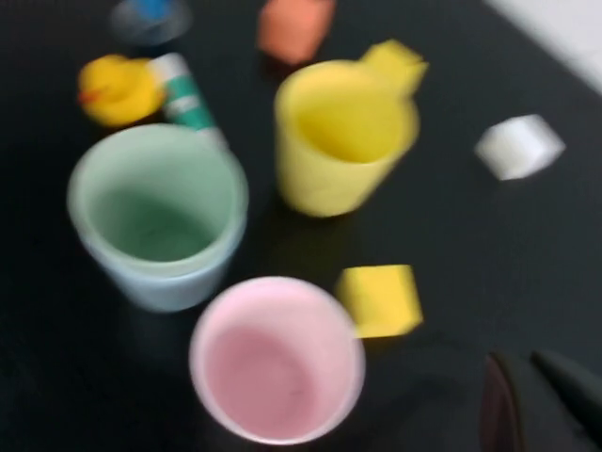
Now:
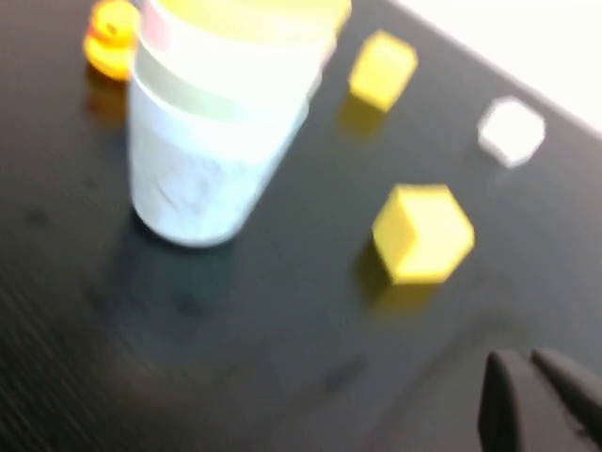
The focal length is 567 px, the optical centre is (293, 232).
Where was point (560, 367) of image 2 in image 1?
on the gripper
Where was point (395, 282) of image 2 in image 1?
hidden
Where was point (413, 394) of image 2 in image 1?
out of view
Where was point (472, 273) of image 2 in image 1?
[418, 389]
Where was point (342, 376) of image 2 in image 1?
out of view
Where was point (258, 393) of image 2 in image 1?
out of view
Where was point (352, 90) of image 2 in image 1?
hidden
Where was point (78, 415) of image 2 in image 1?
out of view
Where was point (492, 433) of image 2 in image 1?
on the gripper
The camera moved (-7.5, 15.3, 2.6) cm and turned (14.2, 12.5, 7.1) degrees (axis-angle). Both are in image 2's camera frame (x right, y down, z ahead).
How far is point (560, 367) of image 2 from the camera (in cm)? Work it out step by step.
Match in image 1: it moves with the camera, so can't triangulate
Depth ≈ 10.3 cm
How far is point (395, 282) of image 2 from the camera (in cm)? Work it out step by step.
Match in image 1: hidden, so can't triangulate
Depth ≈ 28.0 cm
